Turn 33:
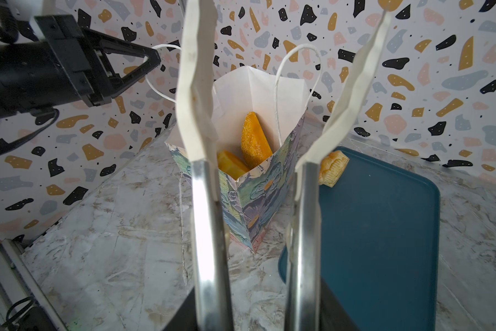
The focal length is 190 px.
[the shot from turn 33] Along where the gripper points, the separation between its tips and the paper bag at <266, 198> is 161 mm.
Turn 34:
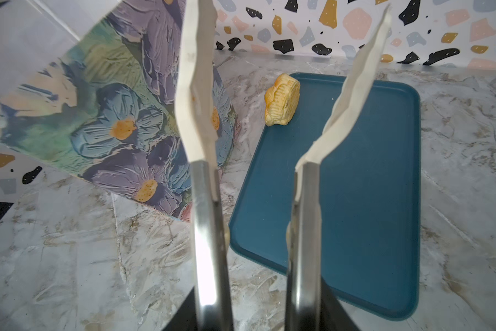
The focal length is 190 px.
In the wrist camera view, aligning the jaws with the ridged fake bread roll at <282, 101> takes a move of 42 mm to the right and 34 mm up.
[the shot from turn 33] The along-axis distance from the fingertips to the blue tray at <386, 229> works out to 240 mm.
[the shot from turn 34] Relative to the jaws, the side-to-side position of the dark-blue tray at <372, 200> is 180 mm to the right.
